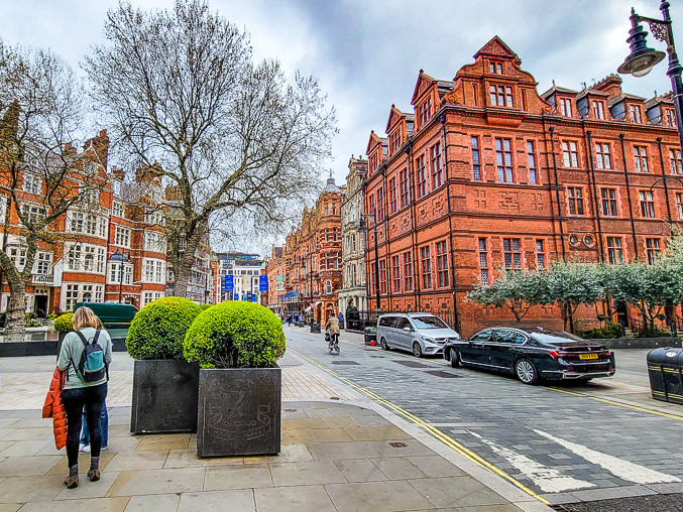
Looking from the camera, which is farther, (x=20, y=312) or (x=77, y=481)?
(x=20, y=312)

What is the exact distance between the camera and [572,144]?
2667cm

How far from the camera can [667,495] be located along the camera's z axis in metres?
4.06

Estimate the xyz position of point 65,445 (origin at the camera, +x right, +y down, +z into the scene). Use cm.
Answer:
(-312, 214, 430)

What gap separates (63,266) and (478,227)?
35.2 m

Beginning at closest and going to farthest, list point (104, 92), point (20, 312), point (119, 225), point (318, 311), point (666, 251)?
point (104, 92), point (20, 312), point (666, 251), point (119, 225), point (318, 311)

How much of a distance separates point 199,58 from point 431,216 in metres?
16.1

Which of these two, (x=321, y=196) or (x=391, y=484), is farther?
(x=321, y=196)

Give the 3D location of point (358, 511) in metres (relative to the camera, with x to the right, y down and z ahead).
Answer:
(0.15, 2.27, 3.45)

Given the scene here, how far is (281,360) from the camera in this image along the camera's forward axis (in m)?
15.4

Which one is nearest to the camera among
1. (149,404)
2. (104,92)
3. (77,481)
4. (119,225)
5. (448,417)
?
(77,481)

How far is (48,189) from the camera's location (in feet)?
63.4

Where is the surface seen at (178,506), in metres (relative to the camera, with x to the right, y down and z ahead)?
(-1.46, 2.23, 3.43)

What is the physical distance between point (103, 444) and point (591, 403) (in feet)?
30.3

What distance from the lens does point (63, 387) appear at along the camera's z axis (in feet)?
13.0

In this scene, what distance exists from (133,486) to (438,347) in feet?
46.6

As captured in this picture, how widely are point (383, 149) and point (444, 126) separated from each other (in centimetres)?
1181

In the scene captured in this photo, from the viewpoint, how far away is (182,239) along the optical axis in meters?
17.9

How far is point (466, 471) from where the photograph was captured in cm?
450

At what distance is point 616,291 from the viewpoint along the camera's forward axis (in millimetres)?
20102

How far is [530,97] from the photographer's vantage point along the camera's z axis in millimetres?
25097

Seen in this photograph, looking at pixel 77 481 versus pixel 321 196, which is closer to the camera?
pixel 77 481

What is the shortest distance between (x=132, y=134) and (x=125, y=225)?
3105 centimetres
